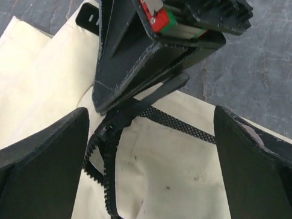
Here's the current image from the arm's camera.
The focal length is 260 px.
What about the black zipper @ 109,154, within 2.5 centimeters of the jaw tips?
Nope
